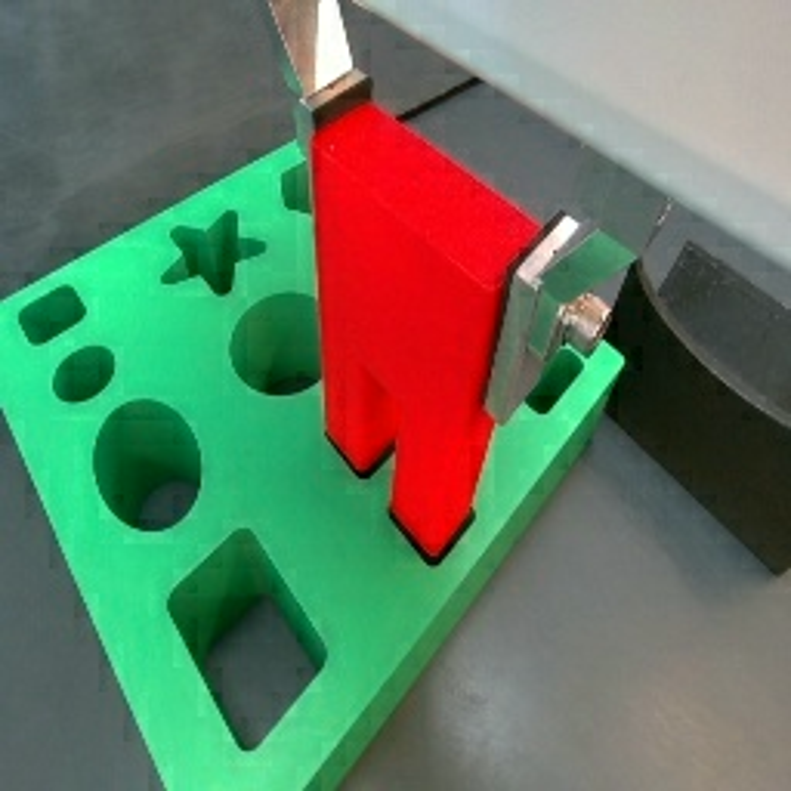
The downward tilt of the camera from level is 50 degrees.
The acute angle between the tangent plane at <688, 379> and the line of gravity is 1 degree.
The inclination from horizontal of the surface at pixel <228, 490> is 1 degree.
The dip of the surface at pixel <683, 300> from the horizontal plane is 47 degrees.
